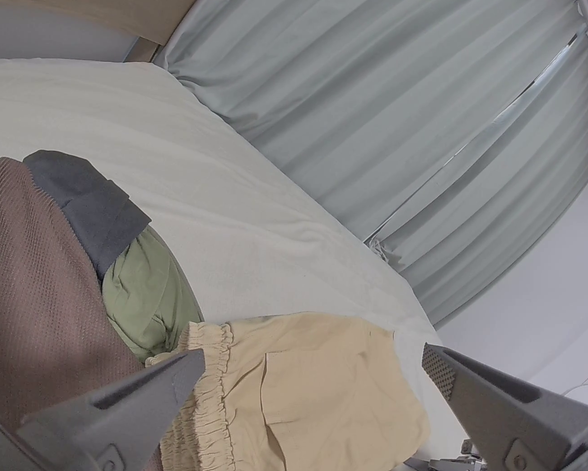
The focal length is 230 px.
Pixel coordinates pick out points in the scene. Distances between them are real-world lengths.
pixel (361, 421) / pixel (307, 126) distance: 108 cm
pixel (314, 258)/pixel (489, 136) farther from lens: pixel (489, 136)
pixel (307, 126) depth (from camera): 102 cm
depth at pixel (106, 143): 29 cm
